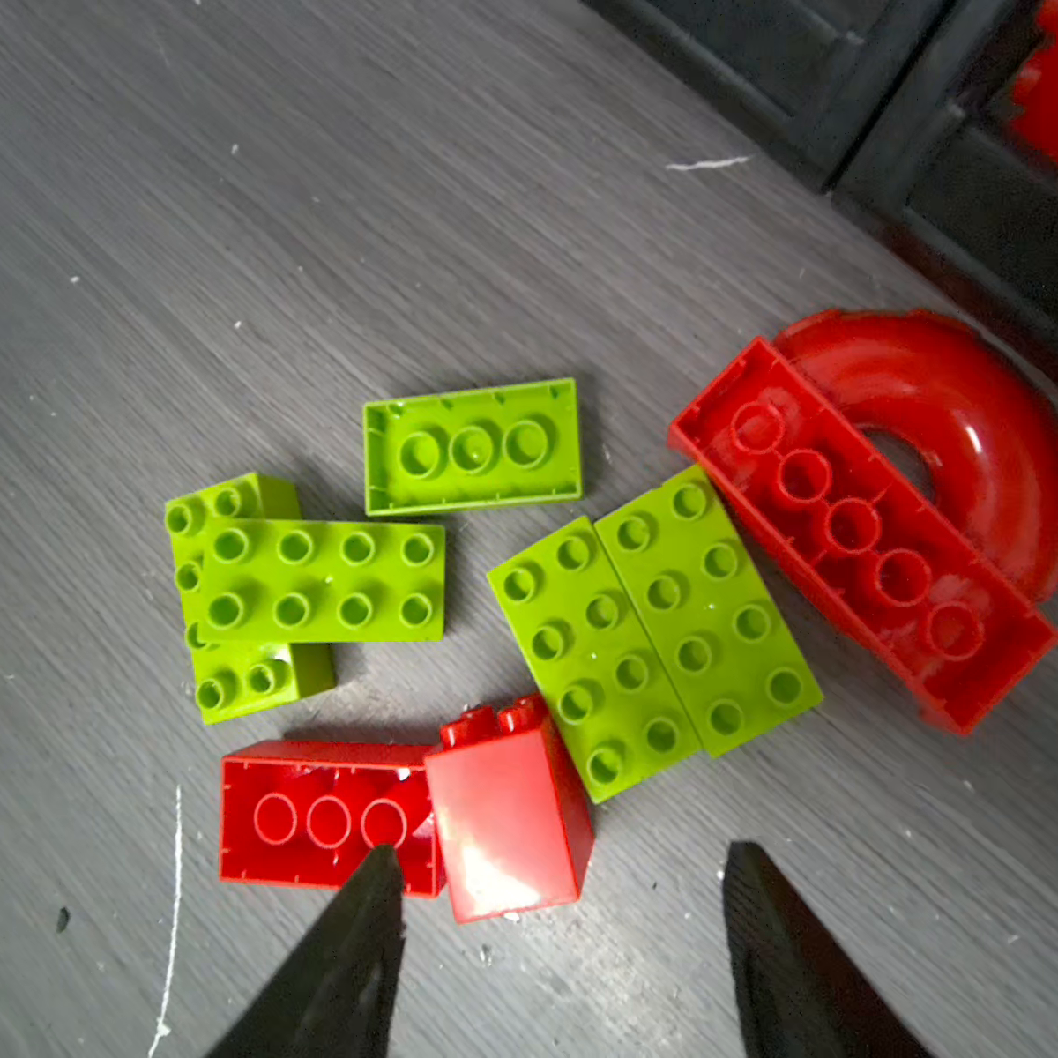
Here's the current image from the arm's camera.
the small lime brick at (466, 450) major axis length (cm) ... 6
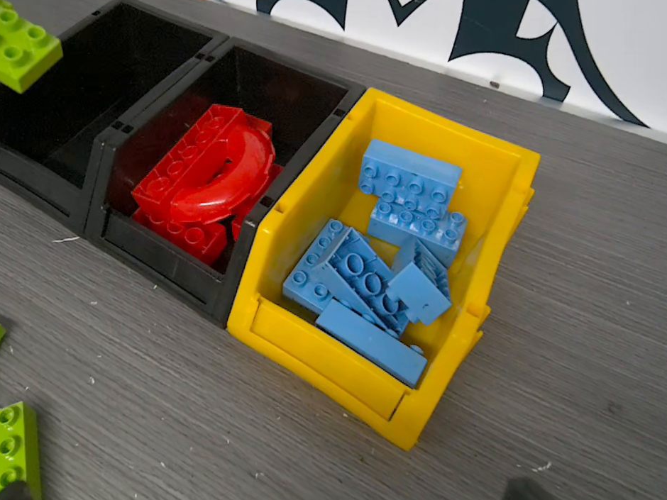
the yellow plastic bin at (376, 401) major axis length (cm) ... 18
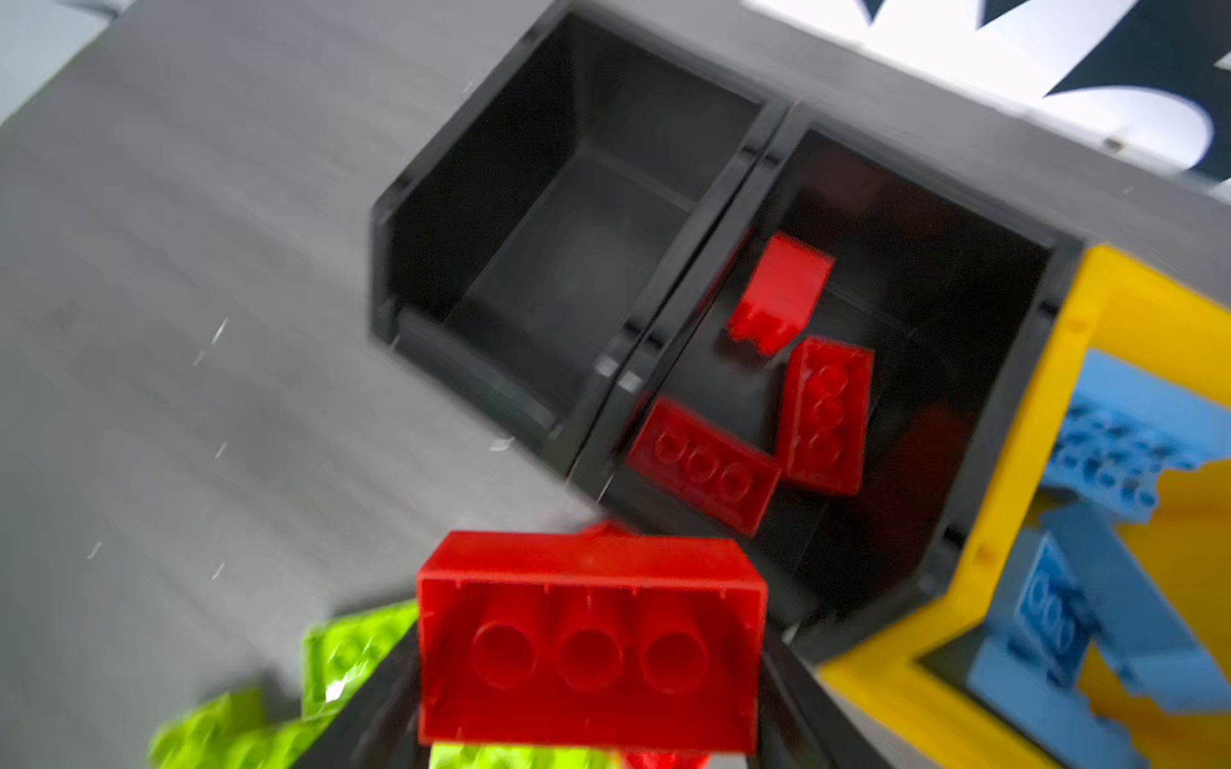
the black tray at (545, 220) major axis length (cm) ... 18
